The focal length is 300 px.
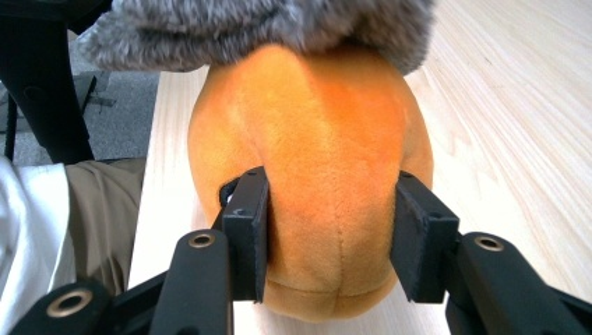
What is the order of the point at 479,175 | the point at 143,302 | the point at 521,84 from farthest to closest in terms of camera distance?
the point at 521,84 > the point at 479,175 > the point at 143,302

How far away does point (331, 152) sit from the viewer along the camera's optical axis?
0.08 metres

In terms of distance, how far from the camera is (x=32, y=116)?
15.38 inches

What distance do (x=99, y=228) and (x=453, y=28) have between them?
44.4 centimetres

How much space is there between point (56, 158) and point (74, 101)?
0.364 ft

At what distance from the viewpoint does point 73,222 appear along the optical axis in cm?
26.5

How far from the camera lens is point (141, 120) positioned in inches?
45.19

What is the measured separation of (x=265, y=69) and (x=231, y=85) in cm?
1.4

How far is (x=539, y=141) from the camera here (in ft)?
0.85

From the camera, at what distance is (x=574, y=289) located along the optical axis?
0.18m

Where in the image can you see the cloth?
[265, 24]

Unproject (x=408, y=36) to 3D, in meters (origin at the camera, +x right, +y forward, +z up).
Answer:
(0.040, 0.106, 0.046)

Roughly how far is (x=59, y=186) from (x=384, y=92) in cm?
31.0

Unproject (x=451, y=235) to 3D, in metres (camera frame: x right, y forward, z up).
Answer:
(0.036, 0.069, -0.016)

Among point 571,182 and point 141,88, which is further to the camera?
point 141,88

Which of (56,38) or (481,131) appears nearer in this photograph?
(481,131)

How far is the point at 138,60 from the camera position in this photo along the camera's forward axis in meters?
0.12

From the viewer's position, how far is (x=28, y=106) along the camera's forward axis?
0.38m
